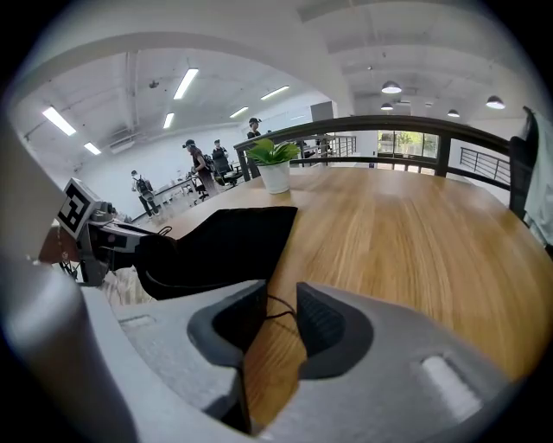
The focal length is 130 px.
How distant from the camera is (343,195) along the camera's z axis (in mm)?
331

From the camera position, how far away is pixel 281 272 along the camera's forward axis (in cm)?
16.6

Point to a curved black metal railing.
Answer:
(389, 124)

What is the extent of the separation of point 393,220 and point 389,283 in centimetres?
14.4

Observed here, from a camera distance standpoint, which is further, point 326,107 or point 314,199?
point 326,107

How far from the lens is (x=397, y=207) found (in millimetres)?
234

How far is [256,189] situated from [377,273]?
0.481 meters

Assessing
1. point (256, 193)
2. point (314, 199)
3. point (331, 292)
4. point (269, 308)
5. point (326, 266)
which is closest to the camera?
point (331, 292)

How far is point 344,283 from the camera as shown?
0.134m

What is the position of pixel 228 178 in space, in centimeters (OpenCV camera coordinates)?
(-129.5, -99.7, 314.2)

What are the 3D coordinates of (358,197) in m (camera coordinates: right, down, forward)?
(0.202, -0.051, 0.304)

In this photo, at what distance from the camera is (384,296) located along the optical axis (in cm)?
10.5

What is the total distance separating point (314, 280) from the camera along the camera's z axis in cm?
14.5

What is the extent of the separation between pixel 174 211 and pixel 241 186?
12.697 feet

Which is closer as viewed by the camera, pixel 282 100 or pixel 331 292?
pixel 331 292

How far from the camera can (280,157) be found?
36.4cm

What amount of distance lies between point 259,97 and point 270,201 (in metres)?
5.782

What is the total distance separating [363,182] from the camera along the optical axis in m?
0.384
